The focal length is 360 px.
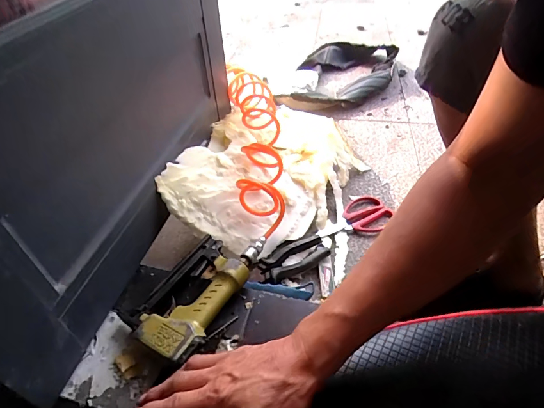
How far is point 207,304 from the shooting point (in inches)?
19.37

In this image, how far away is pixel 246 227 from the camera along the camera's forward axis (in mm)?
651

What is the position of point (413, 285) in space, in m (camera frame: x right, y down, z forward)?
(0.119, 0.069, 0.305)

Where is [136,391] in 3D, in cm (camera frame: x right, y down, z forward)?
(-16.7, 23.0, 44.7)

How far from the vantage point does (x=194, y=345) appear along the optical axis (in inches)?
17.09

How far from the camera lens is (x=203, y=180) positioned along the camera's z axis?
0.650 meters

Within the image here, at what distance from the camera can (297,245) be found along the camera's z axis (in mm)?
657

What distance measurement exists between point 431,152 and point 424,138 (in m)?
0.064

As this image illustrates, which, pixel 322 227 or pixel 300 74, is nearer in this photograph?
pixel 322 227

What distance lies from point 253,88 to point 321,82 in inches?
18.98

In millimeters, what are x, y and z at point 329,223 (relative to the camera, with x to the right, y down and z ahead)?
(113, 38, 715)

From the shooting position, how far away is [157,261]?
66.0cm

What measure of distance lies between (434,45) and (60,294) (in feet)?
1.665

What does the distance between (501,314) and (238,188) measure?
433 mm

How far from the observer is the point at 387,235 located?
0.314 metres

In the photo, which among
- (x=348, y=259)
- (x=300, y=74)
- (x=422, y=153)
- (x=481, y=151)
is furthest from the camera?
(x=300, y=74)

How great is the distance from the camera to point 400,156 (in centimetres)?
90.0

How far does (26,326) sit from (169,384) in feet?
0.569

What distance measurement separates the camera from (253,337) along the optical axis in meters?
0.490

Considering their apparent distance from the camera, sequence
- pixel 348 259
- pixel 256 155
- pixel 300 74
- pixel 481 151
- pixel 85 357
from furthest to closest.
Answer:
pixel 300 74 → pixel 256 155 → pixel 348 259 → pixel 85 357 → pixel 481 151

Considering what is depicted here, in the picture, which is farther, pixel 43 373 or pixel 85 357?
pixel 85 357

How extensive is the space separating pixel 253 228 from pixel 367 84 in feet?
2.349
